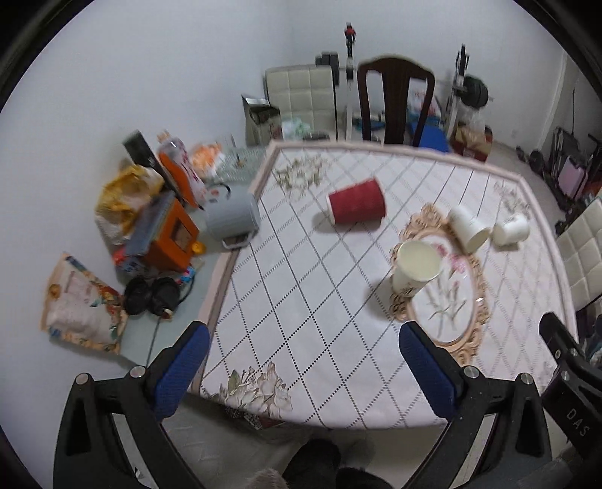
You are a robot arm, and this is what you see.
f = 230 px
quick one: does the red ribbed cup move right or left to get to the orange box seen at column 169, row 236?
left
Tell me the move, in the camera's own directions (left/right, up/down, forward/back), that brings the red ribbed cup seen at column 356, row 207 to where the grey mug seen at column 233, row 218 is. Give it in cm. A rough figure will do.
left by 24, down by 2, forward by 1
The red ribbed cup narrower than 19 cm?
yes
